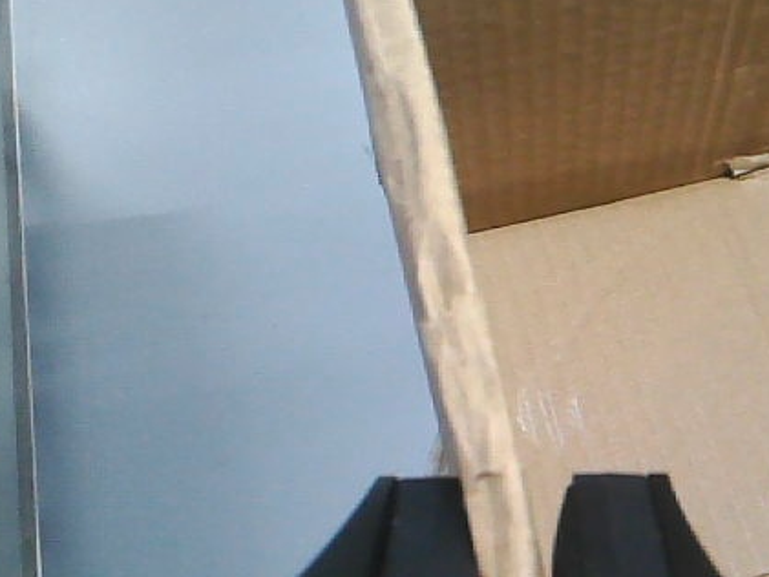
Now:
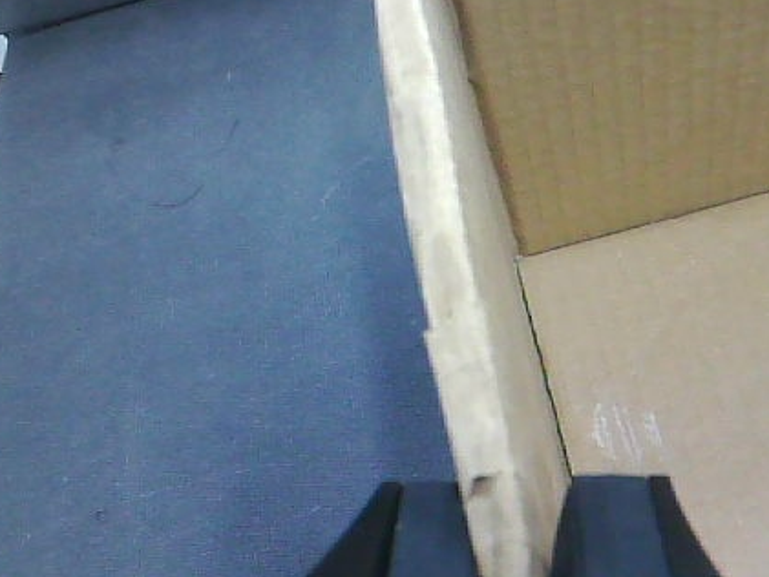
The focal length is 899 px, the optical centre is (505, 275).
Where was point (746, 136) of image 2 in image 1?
[672, 133]
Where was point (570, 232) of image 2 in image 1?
[496, 221]
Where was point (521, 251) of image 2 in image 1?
hidden
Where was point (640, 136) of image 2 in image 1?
[571, 131]
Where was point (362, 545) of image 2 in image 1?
on the gripper
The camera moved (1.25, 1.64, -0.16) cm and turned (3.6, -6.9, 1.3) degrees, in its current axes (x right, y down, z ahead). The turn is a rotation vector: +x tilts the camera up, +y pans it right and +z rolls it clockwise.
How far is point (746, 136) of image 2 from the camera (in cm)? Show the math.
Same point in image 1: (672, 133)
Lens distortion: small
With the camera's turn undone = (672, 133) rotated by (-3.6, 6.9, -1.3) degrees = (783, 182)
Shift in y = 182 - 136 = 46 px
Pixels from centre = 182 - 275 = -93 px
Depth = (focal length * move down - pixels from centre * move ahead) / shift = (899 * 1.64 - (-93) * (-0.16)) / 46 = (1474.36 - 14.88) / 46 = 1459.48 / 46 = 31.7 cm
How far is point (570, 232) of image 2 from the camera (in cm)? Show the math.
Same point in image 1: (496, 221)
Lens distortion: small
With the camera's turn undone = (496, 221) rotated by (-3.6, 6.9, -1.3) degrees = (604, 276)
Shift in y = 276 - 232 = 44 px
Pixels from centre = 276 - 275 = 1 px
Depth = (focal length * move down - pixels from centre * move ahead) / shift = (899 * 1.64 - 1 * (-0.16)) / 44 = (1474.36 - (-0.16)) / 44 = 1474.52 / 44 = 33.5 cm
